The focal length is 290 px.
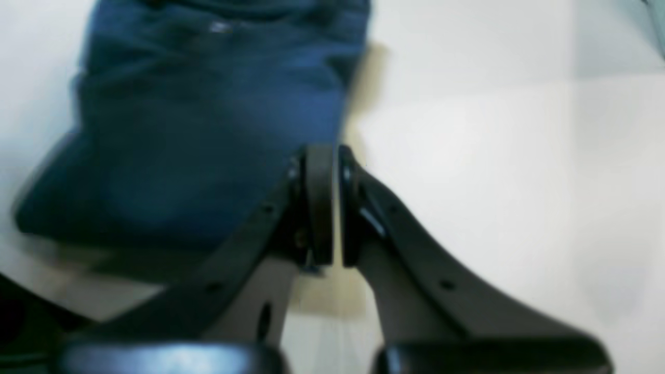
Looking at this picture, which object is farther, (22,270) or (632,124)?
(632,124)

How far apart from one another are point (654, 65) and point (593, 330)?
0.25m

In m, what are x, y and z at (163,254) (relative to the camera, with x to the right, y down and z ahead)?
(-0.102, 0.040, 0.170)

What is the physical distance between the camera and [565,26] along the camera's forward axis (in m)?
0.26

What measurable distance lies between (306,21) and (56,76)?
196mm

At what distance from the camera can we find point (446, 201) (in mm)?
204

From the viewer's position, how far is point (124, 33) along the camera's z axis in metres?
0.20

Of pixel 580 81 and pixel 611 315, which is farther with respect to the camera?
pixel 580 81

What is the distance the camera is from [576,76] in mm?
246

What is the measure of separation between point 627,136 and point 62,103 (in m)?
0.45

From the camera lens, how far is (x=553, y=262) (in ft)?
0.64

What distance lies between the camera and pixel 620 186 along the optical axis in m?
0.22

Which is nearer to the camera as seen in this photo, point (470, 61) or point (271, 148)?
point (271, 148)

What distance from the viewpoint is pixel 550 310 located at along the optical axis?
0.606 feet

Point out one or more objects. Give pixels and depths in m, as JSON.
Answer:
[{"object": "shirt", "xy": [208, 120], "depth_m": 0.189}]

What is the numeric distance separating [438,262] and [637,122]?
29.9 cm

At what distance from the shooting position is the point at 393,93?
0.23 m

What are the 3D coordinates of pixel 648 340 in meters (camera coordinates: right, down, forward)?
(0.207, 0.101, 0.182)
